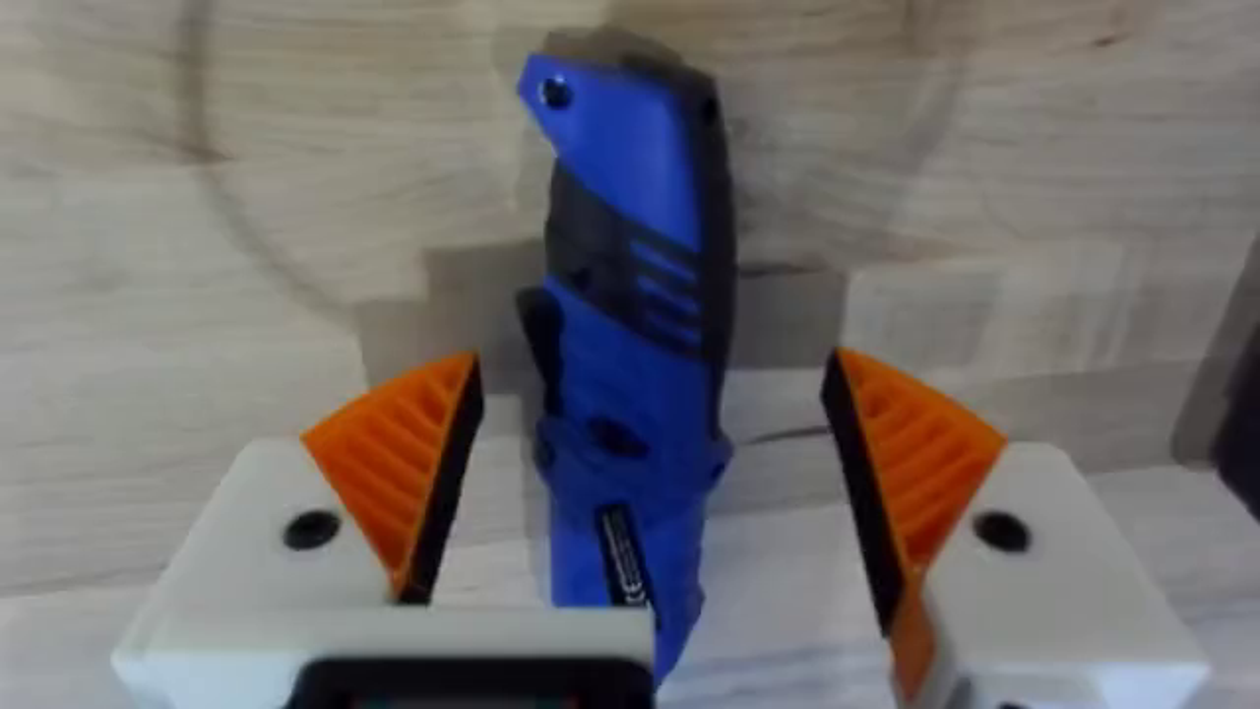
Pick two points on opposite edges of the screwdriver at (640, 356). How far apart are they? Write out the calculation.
Real size ≈ 5.0 cm
Opposite edges: (532, 355), (728, 357)
Apparent size = √((728 - 532)² + (357 - 355)²) = 196 px
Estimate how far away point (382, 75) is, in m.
0.173
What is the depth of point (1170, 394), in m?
0.248
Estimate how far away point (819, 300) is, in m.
0.215
